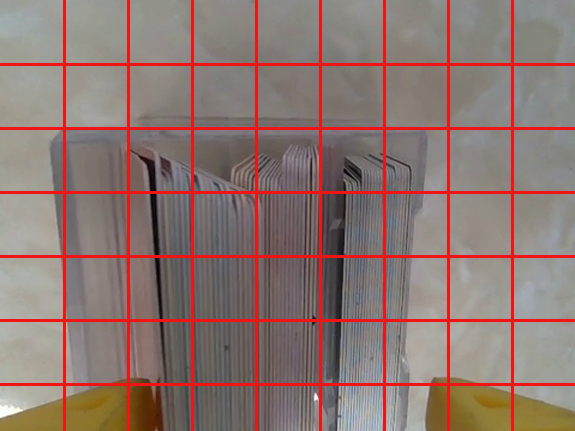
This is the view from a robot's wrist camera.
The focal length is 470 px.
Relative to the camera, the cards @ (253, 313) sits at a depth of 9.6 centimeters.
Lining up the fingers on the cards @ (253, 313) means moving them 0.8 centimeters to the left and 1.4 centimeters up.
